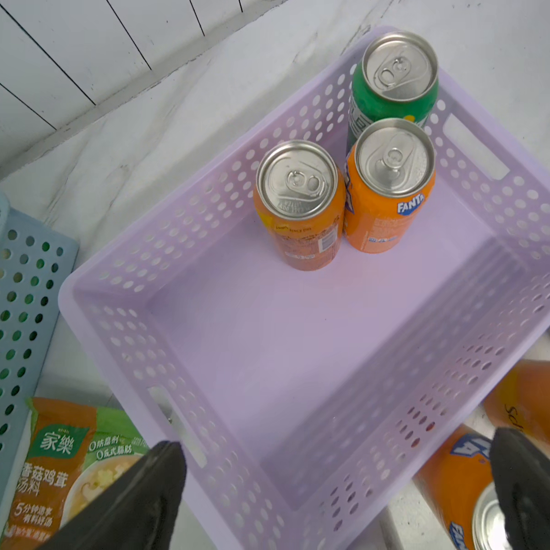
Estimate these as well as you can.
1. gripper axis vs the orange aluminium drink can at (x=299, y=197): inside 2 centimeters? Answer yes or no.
No
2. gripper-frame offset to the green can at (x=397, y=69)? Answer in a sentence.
Measured from the fingertips in the end effector's frame, the green can at (x=397, y=69) lies 5.4 centimeters to the right, 11.1 centimeters up and 19.3 centimeters forward.
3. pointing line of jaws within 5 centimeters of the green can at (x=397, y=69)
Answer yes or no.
No
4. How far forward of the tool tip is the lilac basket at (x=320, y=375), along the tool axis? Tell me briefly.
The lilac basket: 15.4 centimeters.
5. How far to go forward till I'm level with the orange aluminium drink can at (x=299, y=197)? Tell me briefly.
About 13.8 centimeters.
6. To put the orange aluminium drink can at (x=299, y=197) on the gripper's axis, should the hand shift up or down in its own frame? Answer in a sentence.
The gripper should go up.
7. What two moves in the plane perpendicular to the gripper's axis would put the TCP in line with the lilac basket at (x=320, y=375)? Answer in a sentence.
Shift 0.1 centimeters to the right and 11.7 centimeters down.
